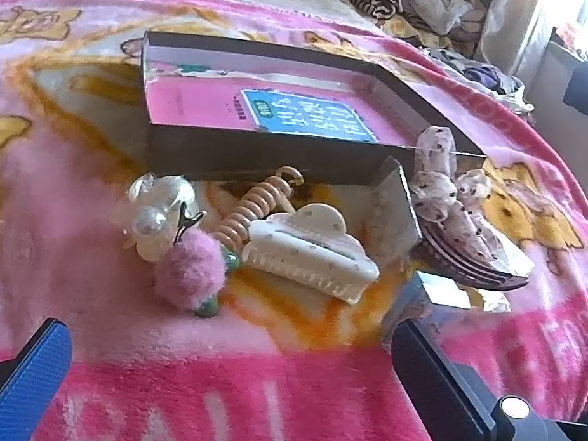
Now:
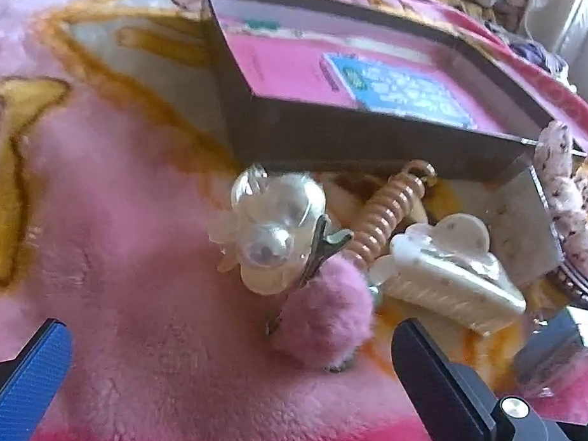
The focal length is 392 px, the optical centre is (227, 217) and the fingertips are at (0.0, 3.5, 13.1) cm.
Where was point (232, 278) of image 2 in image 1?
[132, 252]
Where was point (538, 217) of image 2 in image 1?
[402, 205]
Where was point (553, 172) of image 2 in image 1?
[427, 169]
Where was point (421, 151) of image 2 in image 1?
[304, 161]
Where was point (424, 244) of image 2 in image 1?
[281, 226]
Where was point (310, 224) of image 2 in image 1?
[177, 208]
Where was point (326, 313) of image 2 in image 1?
[181, 263]
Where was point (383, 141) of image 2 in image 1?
[271, 155]
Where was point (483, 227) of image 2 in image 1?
[338, 213]
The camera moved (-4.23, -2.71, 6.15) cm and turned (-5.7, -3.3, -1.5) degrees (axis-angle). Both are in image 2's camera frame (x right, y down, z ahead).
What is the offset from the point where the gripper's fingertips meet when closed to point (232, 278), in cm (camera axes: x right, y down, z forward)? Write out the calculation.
In image 1: (132, 252)
Lens distortion: small
With the camera's turn undone = (132, 252) rotated by (5.7, 3.3, 1.5) degrees = (156, 211)
Shift in x = 156 - 232 = -76 px
Pixels from centre = 156 - 227 = -71 px
Depth = (focal length * move right - pixels from centre * move ahead) / shift = (392 * (-4.23) - (-71) * 6.15) / (-76) = (-1658.16 - (-436.65)) / (-76) = -1221.51 / (-76) = 16.1 cm
Right of the camera = (x - centre x) * depth / focal length = (232 - 227) * 16.1 / 392 = 0.2 cm
Down from the camera = (y - centre y) * depth / focal length = (278 - 217) * 16.1 / 392 = 2.5 cm
From the fingertips = (right, down, depth) - fingertips = (0.2, 2.5, 16.1) - (0.0, 3.5, 13.1) = (0.2, -1.0, 3.0) cm
Would closing now pinch that exact spot? no
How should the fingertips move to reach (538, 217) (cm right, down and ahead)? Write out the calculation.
In image 1: (402, 205)
Lens distortion: too large to triangulate
Estimated depth ≈ 16.1 cm
Right of the camera ≈ 16.6 cm
Down from the camera ≈ 0.0 cm
From the fingertips = (right, down, depth) - fingertips = (16.6, 0.0, 16.1) - (0.0, 3.5, 13.1) = (16.6, -3.5, 3.0) cm
Would closing now pinch that exact spot? no
